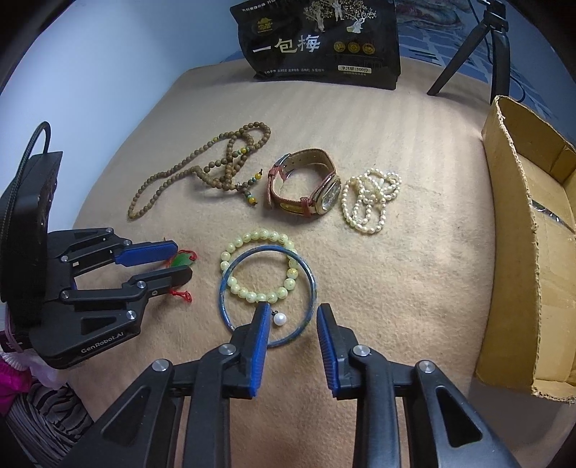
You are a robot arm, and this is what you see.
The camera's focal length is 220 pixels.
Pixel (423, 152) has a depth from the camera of 17cm.
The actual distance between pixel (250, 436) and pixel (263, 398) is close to 4cm.
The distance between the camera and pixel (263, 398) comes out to 13cm.
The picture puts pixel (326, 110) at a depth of 22cm.
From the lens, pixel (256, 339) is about 8cm away.
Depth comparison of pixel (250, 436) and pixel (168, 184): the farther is pixel (168, 184).
